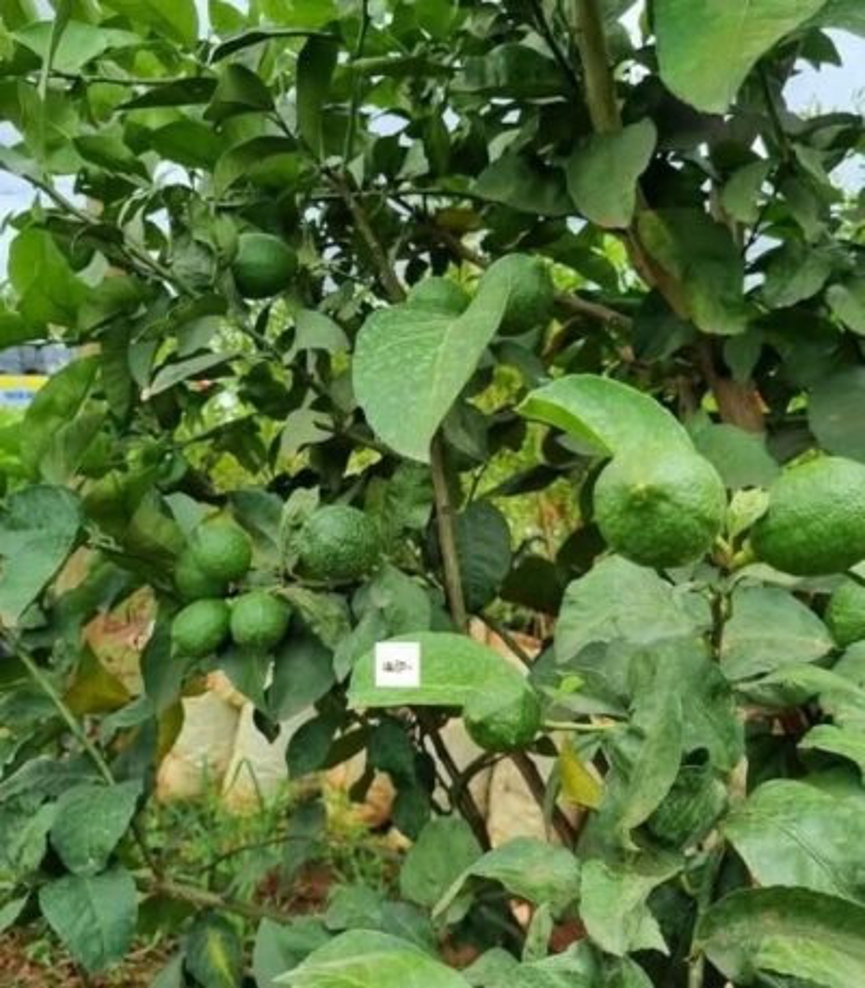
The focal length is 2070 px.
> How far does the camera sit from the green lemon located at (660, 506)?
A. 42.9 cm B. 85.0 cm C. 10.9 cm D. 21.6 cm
B
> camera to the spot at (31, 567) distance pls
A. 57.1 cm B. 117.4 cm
B
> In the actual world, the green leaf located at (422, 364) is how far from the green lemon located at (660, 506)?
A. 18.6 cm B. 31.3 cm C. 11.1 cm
A
